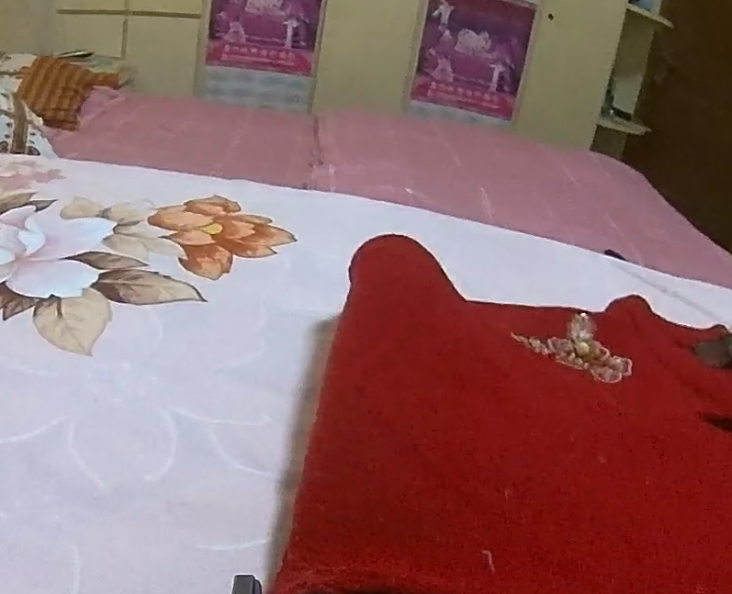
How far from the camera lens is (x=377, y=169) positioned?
4.401 ft

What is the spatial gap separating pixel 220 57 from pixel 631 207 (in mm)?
1479

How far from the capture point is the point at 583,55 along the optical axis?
7.860 feet

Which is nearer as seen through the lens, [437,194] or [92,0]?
[437,194]

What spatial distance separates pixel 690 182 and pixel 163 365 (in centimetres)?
333.9

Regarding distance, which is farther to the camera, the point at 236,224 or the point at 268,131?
the point at 268,131

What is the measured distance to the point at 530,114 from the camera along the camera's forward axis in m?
2.487

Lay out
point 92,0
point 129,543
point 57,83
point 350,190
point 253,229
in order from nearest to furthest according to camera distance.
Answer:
point 129,543, point 253,229, point 350,190, point 57,83, point 92,0

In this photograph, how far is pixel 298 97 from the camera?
240.2 centimetres

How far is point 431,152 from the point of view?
1543mm

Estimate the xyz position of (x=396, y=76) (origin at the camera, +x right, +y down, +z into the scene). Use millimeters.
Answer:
(123, -792, 2399)

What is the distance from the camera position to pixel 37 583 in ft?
0.434

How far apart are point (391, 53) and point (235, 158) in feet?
3.830

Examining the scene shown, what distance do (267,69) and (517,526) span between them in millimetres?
2384

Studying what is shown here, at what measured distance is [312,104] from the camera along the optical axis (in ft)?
7.934

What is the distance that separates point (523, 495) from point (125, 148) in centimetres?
139.5

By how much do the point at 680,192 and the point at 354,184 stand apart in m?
2.425

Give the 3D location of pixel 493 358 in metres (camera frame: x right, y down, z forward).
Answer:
(0.040, 0.018, 0.215)

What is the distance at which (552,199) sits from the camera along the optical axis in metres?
1.407

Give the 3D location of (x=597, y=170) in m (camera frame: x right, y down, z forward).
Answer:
(0.628, -0.361, 1.799)

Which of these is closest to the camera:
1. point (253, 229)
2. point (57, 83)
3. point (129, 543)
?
point (129, 543)

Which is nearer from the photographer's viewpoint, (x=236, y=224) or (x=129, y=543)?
(x=129, y=543)

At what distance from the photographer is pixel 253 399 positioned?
210mm
